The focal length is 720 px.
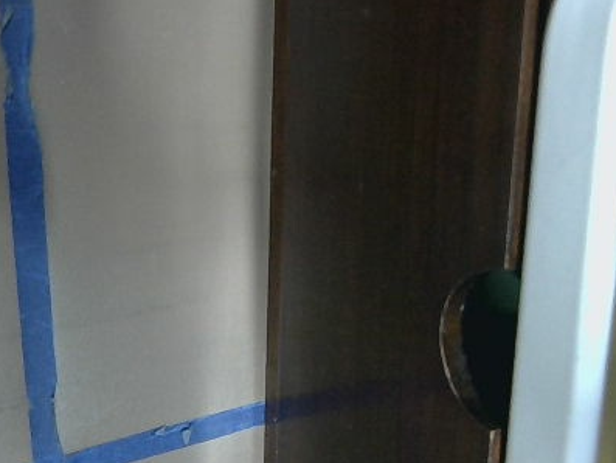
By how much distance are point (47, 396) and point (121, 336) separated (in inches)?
1.20

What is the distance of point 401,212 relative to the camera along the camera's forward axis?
0.635 feet

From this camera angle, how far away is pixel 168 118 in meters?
0.239

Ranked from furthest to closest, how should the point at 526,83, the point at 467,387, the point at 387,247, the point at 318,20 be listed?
the point at 318,20 → the point at 387,247 → the point at 467,387 → the point at 526,83

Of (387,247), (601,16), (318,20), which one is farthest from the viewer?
(318,20)

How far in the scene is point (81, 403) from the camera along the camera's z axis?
0.240 metres

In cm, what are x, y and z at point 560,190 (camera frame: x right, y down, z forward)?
(3.9, -0.6, 11.4)

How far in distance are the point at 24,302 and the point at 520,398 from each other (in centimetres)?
15.9

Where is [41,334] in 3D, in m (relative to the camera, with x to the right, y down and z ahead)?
(-0.086, 0.033, 0.228)

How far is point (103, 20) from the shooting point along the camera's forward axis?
0.222m

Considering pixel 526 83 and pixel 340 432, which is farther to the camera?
pixel 340 432

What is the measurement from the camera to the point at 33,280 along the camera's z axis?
224mm

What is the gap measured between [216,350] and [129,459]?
49 mm

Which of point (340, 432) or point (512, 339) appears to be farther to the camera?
point (340, 432)

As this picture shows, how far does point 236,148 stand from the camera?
255 millimetres

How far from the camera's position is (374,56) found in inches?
7.84

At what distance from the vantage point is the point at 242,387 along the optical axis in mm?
274

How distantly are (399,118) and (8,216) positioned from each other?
121 millimetres

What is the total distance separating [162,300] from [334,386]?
2.64 inches

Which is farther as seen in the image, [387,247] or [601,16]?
[387,247]

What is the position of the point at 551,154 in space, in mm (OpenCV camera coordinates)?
(38, -12, 115)

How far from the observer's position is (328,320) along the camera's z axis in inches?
9.13

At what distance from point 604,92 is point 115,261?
0.563ft
